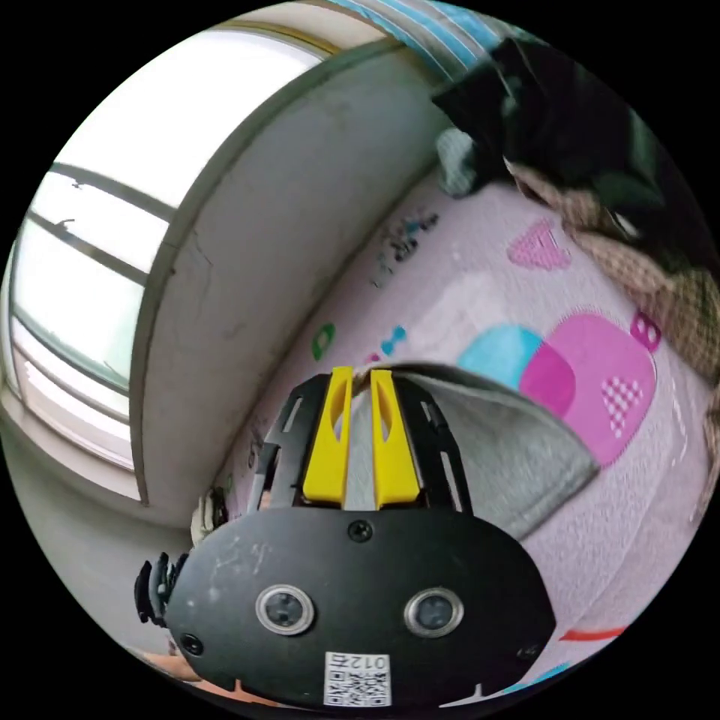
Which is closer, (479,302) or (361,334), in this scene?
(479,302)

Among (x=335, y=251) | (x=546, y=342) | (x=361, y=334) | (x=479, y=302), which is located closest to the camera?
(x=546, y=342)

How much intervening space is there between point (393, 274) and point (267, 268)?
30.2cm

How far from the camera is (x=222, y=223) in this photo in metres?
0.33

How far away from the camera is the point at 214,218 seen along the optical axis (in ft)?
1.04

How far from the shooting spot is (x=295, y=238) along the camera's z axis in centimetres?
42.1

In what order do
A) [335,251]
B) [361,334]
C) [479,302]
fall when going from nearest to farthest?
1. [479,302]
2. [361,334]
3. [335,251]

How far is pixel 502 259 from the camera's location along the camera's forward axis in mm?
205

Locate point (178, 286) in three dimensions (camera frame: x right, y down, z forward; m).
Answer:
(-0.429, -0.188, 0.361)

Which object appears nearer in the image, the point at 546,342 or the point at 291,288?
the point at 546,342

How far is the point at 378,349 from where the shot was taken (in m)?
0.30

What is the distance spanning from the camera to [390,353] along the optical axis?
0.28m

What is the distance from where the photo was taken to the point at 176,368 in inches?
18.23

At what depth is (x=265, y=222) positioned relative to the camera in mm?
371

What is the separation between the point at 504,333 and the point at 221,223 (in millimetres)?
544

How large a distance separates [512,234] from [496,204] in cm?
8.9

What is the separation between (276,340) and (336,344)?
26.2cm

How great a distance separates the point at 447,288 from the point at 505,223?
0.14 metres

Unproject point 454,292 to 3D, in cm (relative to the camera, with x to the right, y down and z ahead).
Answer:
(11.7, -9.4, 24.3)

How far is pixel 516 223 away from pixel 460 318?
0.17 meters

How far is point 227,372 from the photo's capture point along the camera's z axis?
546 millimetres

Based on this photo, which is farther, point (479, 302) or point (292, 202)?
point (292, 202)

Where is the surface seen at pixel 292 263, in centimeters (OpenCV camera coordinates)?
(-16.7, -24.6, 45.3)
